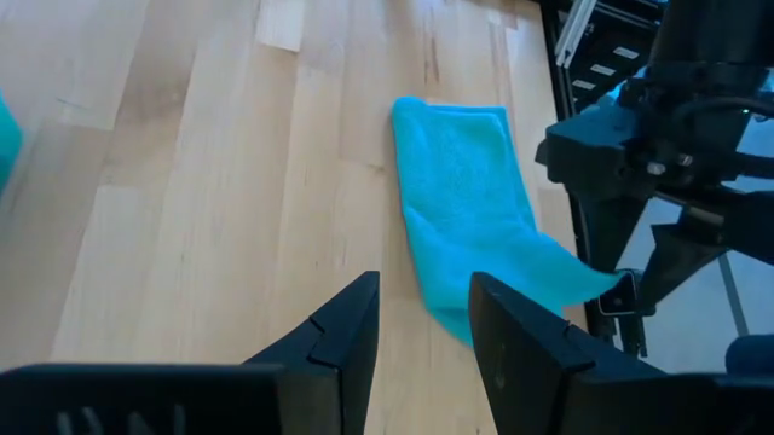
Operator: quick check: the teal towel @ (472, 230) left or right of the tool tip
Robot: right
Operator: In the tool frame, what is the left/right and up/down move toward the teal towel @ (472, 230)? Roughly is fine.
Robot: right by 7 cm, down by 9 cm
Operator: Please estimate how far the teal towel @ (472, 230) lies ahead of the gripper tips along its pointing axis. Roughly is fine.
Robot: 28 cm
